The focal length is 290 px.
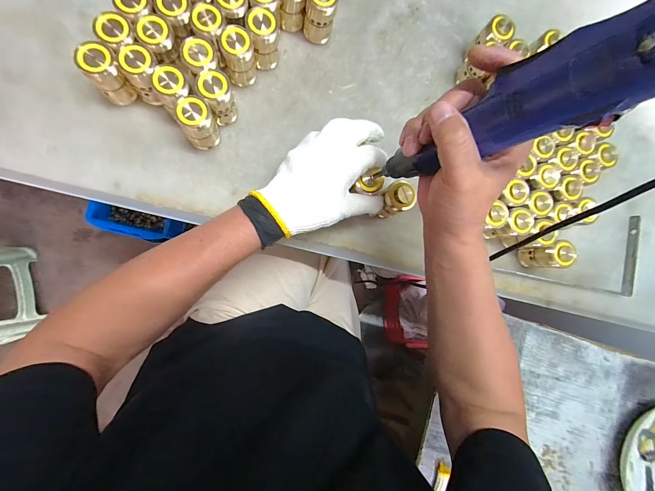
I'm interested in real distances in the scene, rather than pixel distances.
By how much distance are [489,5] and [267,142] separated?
407mm

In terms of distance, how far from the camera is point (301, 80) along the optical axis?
1.343ft

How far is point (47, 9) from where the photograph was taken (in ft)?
1.155

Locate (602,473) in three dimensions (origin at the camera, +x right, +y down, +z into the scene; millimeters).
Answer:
(426, 353, 454)

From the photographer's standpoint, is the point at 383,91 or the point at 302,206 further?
the point at 383,91

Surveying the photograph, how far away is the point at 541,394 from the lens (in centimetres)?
44.5

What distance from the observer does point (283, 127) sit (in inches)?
15.89

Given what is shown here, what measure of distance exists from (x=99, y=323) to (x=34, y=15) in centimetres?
38.4

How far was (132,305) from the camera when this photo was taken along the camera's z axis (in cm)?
27.2

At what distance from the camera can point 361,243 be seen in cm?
41.3

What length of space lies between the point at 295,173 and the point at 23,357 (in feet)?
0.904

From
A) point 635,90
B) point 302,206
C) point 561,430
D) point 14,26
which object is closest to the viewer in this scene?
point 635,90

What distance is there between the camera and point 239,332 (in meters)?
0.415

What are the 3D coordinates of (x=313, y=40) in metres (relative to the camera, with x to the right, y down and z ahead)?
(-0.020, -0.291, 0.415)

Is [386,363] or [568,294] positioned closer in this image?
[568,294]

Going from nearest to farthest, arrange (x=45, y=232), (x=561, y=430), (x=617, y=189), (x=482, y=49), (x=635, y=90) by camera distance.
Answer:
1. (x=635, y=90)
2. (x=482, y=49)
3. (x=561, y=430)
4. (x=617, y=189)
5. (x=45, y=232)

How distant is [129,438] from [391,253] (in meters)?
0.360

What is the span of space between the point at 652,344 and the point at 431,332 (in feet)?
2.666

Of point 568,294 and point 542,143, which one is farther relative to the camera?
point 568,294

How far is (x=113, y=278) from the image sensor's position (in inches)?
10.79

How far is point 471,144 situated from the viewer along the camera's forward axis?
201mm

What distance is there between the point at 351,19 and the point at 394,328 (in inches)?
38.94

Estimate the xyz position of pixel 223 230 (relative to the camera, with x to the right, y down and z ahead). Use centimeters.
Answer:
(-10.4, -1.5, 29.3)
